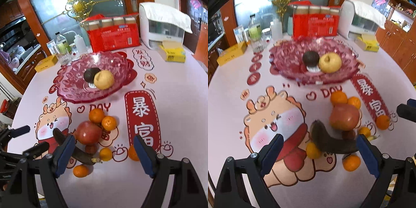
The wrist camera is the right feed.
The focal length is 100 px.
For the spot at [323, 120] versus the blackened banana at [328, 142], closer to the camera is the blackened banana at [328, 142].
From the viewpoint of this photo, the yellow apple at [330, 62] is 11 inches away.
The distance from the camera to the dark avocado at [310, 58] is 11 inches.
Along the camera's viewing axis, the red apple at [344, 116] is 7 inches out.
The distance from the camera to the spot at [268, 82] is 11 inches.
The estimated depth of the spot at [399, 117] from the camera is 10 inches.
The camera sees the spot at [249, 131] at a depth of 8 inches.
